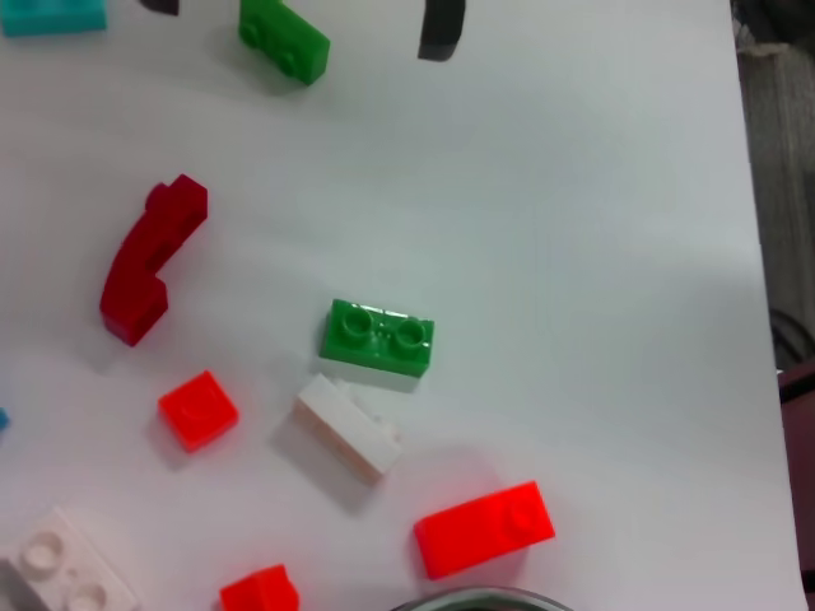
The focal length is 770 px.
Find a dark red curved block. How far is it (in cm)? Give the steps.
Position in the image: (150, 260)
Edges: (117, 336), (186, 176)
Apparent span = √((186 − 117)² + (336 − 176)²) = 174 px
Physical span ≈ 5.0 cm
Distance from the camera = focal length × physical span / apparent span = 770 × 5.0 / 174 = 22.1 cm
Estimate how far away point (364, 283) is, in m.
0.241
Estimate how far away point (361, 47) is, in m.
0.278
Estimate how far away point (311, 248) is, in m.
0.241
